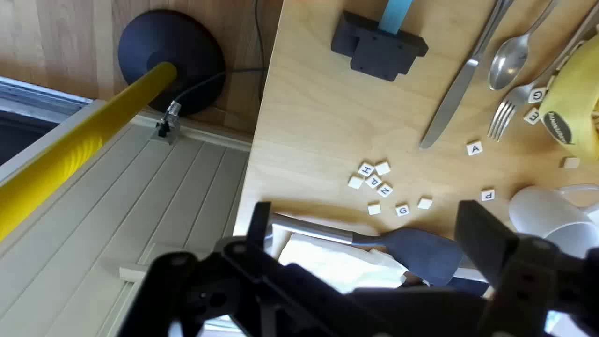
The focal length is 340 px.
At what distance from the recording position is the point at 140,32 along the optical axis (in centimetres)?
107.1

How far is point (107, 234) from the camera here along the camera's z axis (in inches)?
31.83

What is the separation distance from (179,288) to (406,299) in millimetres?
62

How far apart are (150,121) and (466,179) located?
1.063 metres

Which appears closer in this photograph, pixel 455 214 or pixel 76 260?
pixel 455 214

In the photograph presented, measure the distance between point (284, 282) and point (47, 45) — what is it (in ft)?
4.660

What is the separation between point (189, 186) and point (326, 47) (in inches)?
29.34

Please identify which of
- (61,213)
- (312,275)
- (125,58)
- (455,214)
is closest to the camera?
(312,275)

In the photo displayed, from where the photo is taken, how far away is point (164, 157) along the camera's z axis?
111.1 cm

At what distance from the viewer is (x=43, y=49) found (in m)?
1.151

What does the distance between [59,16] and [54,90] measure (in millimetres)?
273

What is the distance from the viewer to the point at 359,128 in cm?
47.7

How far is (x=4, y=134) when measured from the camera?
105.7 centimetres

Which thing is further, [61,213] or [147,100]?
[147,100]

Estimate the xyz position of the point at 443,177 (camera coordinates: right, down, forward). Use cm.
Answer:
(21.5, 1.0, 52.1)

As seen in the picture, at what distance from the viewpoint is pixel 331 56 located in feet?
1.387

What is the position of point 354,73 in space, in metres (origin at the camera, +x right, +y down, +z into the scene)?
(0.066, -0.123, 0.434)

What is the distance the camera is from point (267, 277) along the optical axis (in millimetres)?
93

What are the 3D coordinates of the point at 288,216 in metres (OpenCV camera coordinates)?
(-0.022, 0.076, 0.568)

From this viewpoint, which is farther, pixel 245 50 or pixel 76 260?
pixel 245 50

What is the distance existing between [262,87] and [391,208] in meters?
0.818

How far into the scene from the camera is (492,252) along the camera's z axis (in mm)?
131

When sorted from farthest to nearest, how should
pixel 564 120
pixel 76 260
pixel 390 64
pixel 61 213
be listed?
pixel 61 213
pixel 76 260
pixel 564 120
pixel 390 64
